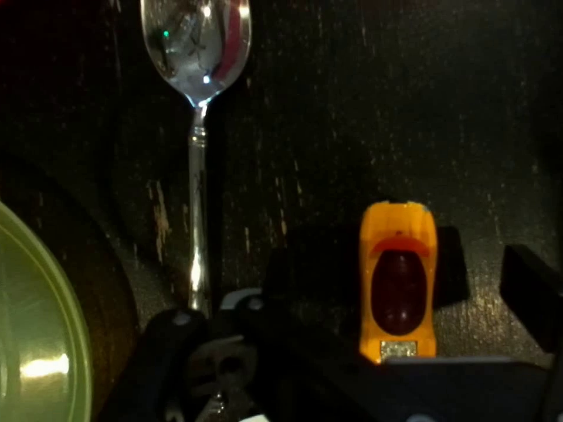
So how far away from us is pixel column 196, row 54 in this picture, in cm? It's 17 centimeters away.
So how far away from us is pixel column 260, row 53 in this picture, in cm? It's 18 centimeters away.
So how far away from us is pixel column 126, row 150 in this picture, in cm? It's 19 centimeters away.
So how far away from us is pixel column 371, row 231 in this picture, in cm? It's 16 centimeters away.
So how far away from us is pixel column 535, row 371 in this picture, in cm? It's 9 centimeters away.
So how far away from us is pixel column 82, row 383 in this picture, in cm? It's 17 centimeters away.
